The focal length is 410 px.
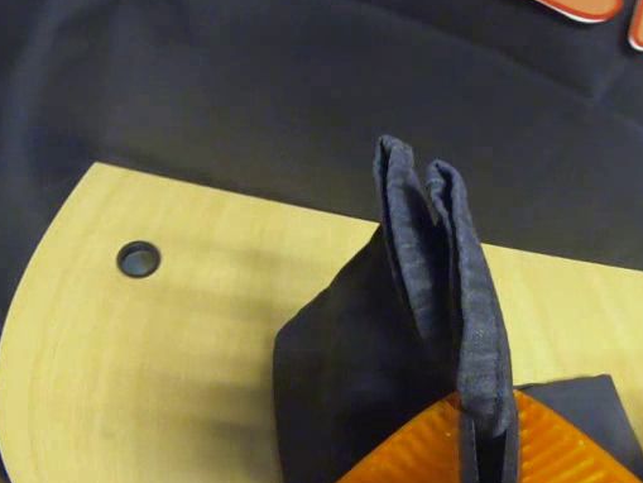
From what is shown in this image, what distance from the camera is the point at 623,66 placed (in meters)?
0.286

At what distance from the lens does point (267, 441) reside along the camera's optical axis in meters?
0.361

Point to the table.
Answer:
(166,393)

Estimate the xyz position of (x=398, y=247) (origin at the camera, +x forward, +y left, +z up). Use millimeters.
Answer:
(133, -26, -2)

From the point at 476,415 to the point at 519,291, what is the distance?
0.519m

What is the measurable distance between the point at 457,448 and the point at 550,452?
25mm

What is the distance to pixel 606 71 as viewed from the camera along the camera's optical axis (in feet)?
0.975

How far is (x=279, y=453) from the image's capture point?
353 millimetres

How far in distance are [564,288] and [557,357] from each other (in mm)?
158

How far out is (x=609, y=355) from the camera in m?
0.493

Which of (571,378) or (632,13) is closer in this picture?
(632,13)

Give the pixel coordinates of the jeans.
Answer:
(442, 267)

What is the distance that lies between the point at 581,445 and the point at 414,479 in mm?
47

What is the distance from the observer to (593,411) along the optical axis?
41.9cm

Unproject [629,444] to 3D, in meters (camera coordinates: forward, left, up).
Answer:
(0.379, -0.389, -0.346)

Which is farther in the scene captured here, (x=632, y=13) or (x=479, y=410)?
(x=632, y=13)

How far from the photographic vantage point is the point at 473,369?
0.106 meters

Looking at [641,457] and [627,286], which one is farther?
[627,286]

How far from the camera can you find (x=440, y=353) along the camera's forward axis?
0.123 meters
